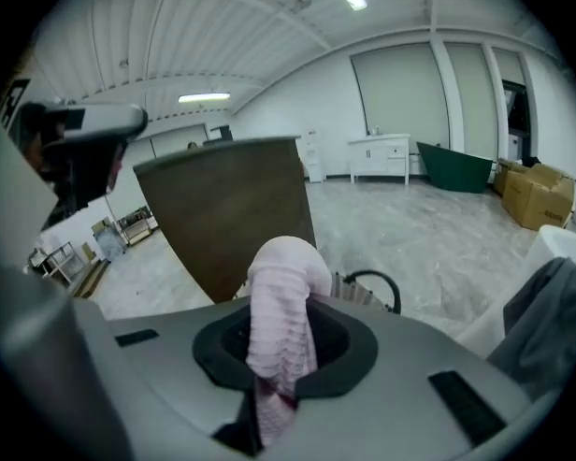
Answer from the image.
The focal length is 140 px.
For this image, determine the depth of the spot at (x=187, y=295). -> Approx. 916 mm
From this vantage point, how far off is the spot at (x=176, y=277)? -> Approx. 1142 mm
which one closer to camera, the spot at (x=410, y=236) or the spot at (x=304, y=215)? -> The spot at (x=304, y=215)
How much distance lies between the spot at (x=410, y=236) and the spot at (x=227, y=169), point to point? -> Approx. 1242 mm
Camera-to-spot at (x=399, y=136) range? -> Approx. 1499 mm
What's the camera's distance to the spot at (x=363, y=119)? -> Approx. 2049 mm
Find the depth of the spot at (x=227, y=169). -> Approx. 297 mm
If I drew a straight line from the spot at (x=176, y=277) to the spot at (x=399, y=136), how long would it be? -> Approx. 3321 mm
